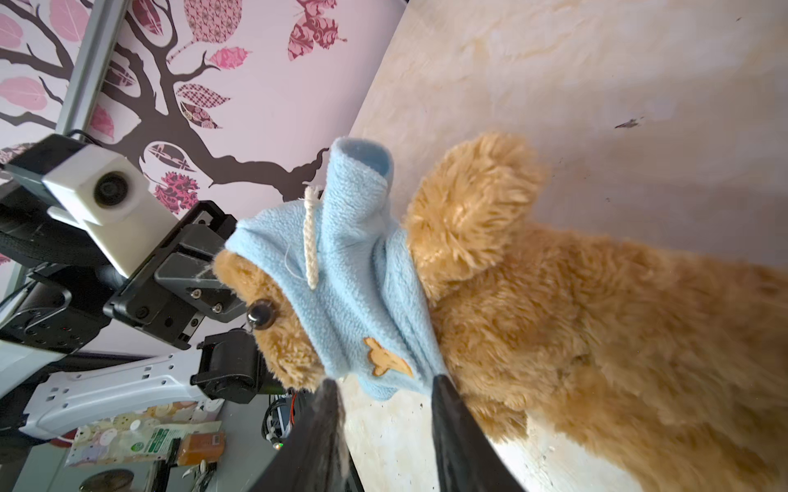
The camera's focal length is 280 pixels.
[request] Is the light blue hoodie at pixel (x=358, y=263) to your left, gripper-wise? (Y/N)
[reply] Y.
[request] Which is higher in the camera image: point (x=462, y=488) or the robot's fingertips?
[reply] In the camera image, the robot's fingertips appear higher than point (x=462, y=488).
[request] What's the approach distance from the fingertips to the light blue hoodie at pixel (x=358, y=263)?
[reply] Around 54 mm to go.
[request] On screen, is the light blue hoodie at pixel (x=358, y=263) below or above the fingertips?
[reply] The light blue hoodie at pixel (x=358, y=263) appears above the fingertips in the frame.
